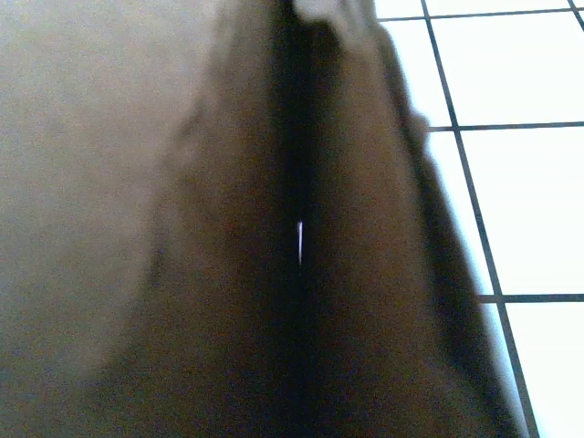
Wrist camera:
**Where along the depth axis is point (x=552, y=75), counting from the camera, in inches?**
8.7

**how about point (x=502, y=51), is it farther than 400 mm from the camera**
no

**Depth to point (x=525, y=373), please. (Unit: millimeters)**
151

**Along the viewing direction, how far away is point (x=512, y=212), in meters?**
0.184

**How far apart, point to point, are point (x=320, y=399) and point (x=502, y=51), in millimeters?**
260

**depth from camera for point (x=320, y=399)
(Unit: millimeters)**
61

